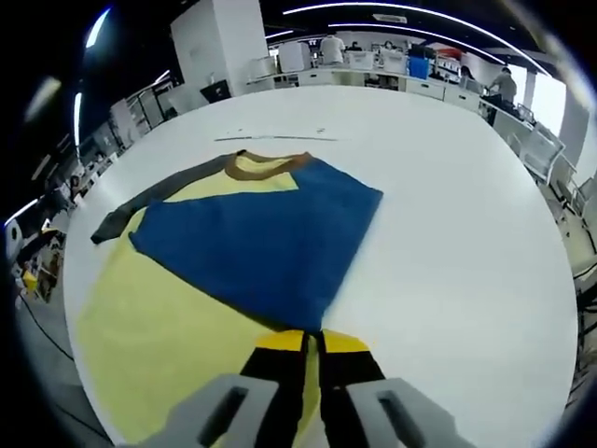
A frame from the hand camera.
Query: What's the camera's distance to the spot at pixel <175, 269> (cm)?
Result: 16.5 cm
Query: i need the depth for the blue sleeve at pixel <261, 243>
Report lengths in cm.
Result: 16.7 cm
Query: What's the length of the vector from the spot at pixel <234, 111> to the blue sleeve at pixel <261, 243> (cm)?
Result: 65.9 cm
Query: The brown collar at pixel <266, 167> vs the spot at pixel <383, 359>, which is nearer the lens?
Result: the spot at pixel <383, 359>
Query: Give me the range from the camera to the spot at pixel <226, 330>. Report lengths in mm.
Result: 127 mm
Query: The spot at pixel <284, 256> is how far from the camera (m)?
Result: 0.156 m
